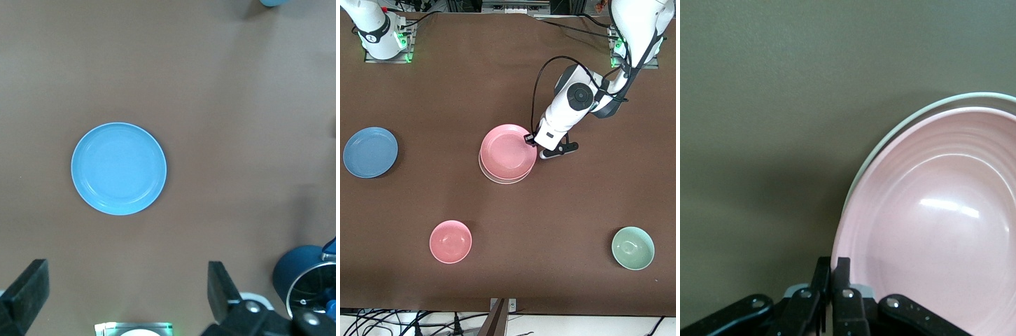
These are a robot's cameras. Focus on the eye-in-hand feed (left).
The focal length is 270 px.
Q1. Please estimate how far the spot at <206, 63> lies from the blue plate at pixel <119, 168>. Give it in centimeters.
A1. ~27.8 centimeters.

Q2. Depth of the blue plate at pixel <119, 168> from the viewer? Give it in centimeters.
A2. ~57.7 centimeters.

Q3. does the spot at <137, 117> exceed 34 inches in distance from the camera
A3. No.

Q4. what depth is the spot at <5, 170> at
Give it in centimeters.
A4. ~57.0 centimeters.

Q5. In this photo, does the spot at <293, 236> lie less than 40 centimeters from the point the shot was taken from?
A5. No.

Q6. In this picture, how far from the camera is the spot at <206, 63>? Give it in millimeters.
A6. ~547 millimeters.

